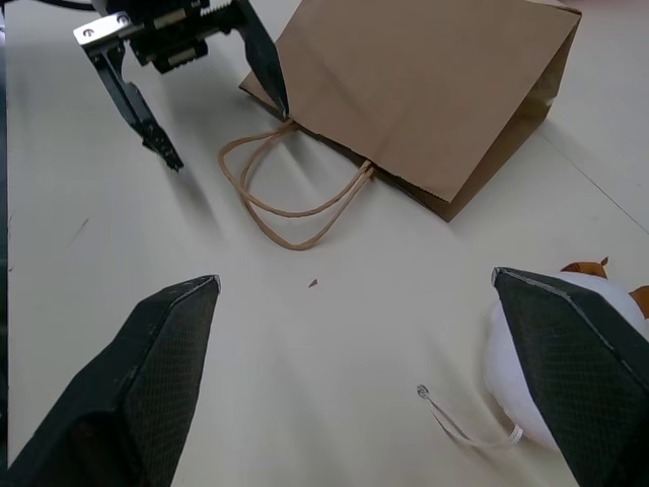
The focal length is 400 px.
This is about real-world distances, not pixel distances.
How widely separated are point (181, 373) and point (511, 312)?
75mm

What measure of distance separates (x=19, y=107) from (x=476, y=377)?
368 millimetres

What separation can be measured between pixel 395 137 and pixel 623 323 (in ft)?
0.733

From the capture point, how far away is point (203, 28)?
239 millimetres

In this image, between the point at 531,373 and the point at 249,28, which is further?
the point at 249,28

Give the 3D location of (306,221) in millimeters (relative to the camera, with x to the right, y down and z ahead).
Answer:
(-8, -14, 259)

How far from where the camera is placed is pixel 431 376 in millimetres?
204

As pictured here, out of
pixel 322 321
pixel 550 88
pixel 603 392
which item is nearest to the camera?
pixel 603 392

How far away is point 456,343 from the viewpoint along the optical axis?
21.6 cm

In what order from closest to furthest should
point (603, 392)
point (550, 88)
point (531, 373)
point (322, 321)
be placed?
point (603, 392) < point (531, 373) < point (322, 321) < point (550, 88)

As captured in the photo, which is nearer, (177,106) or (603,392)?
(603,392)

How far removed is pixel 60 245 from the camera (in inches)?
9.43

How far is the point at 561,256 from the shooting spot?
0.827ft

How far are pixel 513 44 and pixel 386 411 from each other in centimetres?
23.4

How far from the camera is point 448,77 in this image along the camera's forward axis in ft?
0.872

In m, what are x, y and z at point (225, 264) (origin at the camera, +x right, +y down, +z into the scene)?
(-0.056, 0.013, 0.239)

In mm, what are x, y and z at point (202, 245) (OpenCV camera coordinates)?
(-72, 1, 246)

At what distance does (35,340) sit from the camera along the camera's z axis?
210 mm

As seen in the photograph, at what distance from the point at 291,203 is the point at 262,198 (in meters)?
0.020

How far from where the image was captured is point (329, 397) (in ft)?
0.642

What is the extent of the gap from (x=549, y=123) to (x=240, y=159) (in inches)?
9.83

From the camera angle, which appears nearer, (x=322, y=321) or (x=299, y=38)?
(x=322, y=321)

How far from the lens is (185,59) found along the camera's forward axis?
249 mm
